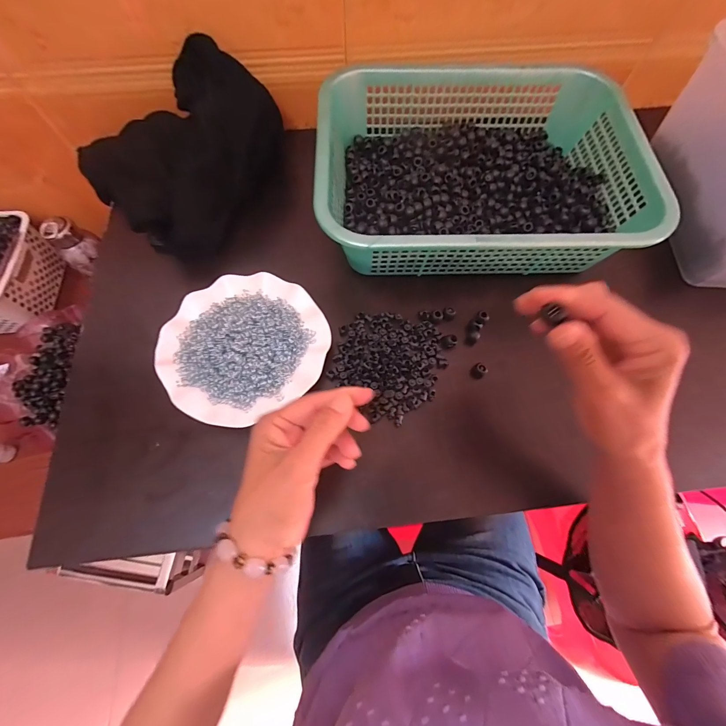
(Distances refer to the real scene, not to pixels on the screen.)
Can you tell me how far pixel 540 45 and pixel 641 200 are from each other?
31.0 cm

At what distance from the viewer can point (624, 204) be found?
15.55 inches

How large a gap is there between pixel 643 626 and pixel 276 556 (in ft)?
1.113

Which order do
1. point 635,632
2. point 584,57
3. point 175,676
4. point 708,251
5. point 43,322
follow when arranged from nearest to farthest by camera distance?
1. point 175,676
2. point 635,632
3. point 708,251
4. point 584,57
5. point 43,322

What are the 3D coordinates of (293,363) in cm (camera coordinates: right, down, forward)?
(-7.9, 0.1, 36.9)

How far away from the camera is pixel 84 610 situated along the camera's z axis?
42.42 inches

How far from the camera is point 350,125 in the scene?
1.534 ft

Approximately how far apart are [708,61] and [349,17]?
0.441 meters

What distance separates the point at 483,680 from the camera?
8.80 inches

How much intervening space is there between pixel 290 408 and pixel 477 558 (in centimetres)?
37.8

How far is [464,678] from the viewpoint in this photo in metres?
0.229

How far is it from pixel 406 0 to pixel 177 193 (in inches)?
14.46

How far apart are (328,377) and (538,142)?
46.4 centimetres

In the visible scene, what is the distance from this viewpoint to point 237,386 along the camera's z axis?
13.98 inches

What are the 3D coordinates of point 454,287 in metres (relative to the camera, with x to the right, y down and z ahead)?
(0.126, -0.104, 0.449)

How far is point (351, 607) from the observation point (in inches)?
16.39

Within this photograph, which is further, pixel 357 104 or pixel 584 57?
pixel 584 57

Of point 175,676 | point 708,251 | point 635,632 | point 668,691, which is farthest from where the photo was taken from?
point 708,251

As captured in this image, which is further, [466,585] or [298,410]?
[466,585]

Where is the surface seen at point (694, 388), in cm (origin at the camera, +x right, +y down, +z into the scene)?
(43.9, 3.4, 43.0)

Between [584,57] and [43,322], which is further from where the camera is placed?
[43,322]

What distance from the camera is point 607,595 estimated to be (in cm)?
31.7

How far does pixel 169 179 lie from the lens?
1.245 feet
